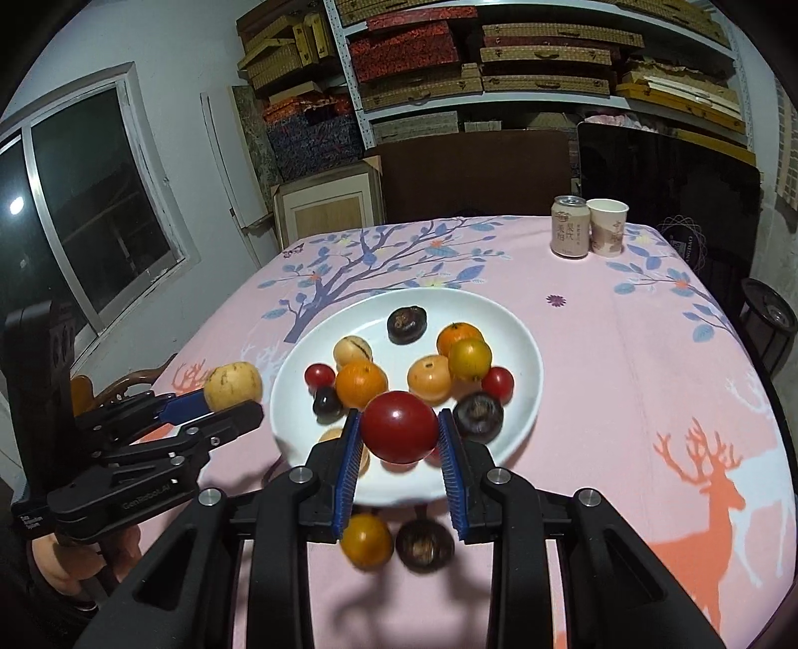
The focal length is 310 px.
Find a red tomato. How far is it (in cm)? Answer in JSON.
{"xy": [399, 426], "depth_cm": 10.7}
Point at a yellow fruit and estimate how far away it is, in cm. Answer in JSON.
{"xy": [367, 542], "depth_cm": 16.8}
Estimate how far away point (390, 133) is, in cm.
118.0
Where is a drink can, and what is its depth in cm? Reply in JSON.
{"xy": [570, 227], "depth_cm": 39.3}
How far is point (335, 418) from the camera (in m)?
0.280
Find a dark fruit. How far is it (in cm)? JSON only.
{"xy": [424, 547], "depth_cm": 16.7}
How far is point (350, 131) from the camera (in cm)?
124.7
